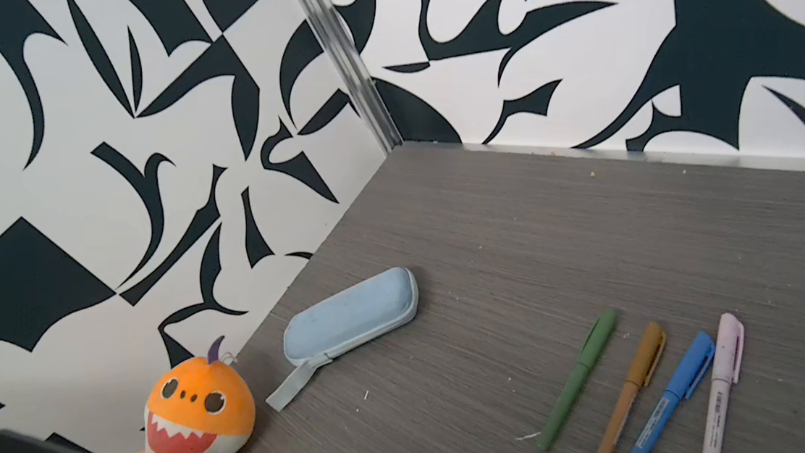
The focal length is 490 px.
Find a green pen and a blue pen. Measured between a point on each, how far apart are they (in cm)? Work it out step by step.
Green pen: at (601, 327), depth ≈ 45.5 cm
Blue pen: at (698, 357), depth ≈ 39.7 cm
Offset in the image plane ≈ 5.8 cm
Depth offset = 45.5 − 39.7 = 5.8 cm
Total distance = √(offset in the image plane² + depth offset²) = √(5.8² + 5.8²) = 8.2 cm
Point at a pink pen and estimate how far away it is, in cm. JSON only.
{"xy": [732, 330], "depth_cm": 39.6}
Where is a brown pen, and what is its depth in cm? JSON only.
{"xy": [655, 339], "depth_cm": 42.3}
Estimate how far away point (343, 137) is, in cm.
83.3
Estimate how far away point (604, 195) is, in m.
0.565
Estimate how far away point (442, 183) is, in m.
0.733
